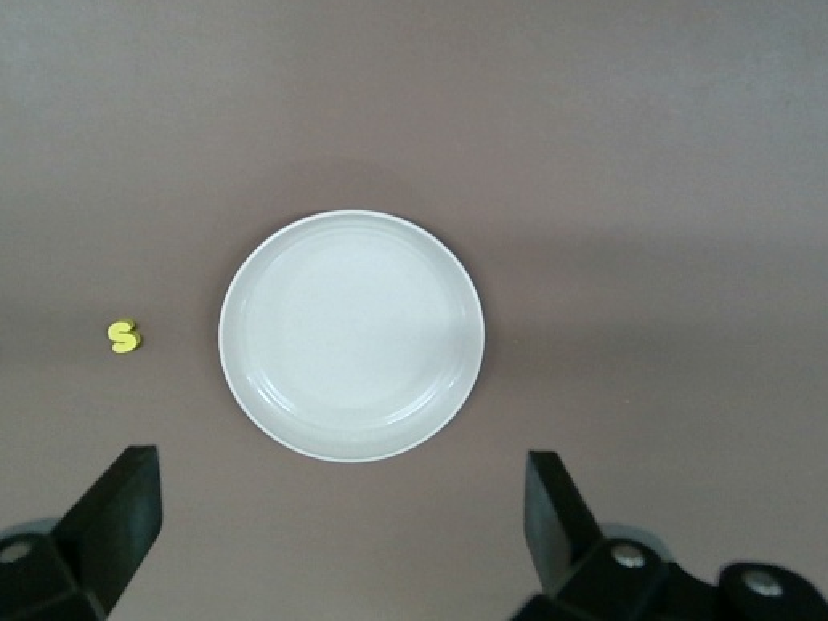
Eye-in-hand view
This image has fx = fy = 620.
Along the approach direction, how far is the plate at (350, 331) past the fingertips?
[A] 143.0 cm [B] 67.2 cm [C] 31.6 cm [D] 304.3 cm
[C] 31.6 cm
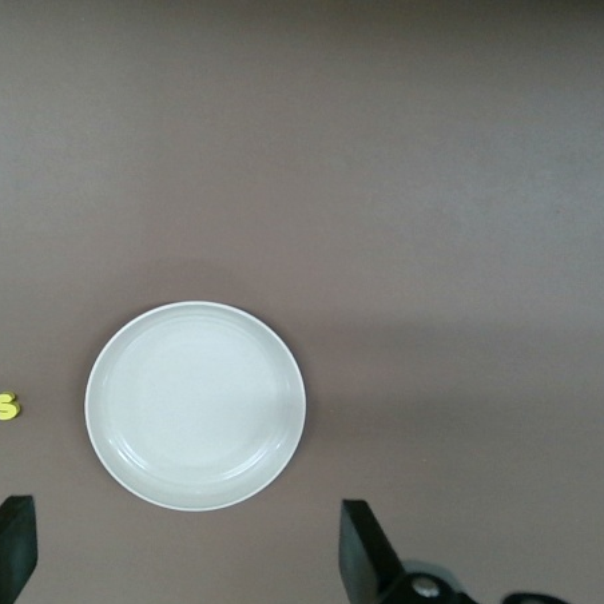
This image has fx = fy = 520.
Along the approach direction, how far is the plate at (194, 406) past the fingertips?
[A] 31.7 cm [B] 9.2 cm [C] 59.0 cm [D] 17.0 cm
[A] 31.7 cm
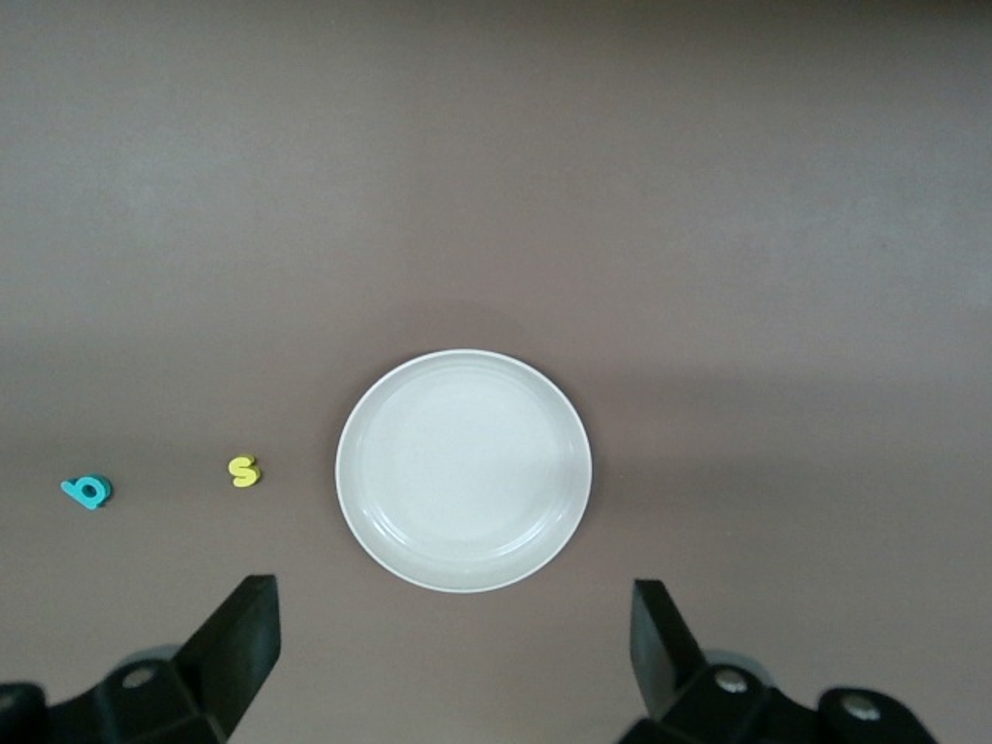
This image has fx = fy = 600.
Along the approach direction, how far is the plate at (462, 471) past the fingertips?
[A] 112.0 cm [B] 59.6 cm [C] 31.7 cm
[C] 31.7 cm
